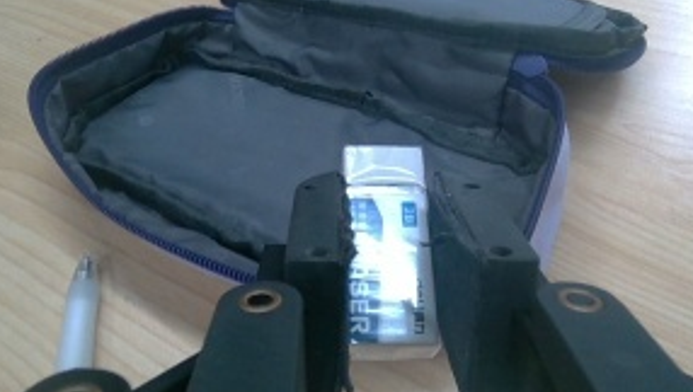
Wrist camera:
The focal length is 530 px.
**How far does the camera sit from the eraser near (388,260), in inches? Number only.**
3.6

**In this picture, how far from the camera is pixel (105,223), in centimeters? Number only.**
23.0

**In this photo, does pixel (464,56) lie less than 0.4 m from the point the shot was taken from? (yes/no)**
yes

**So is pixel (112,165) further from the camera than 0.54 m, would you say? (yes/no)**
no

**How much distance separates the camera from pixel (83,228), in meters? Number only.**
0.229

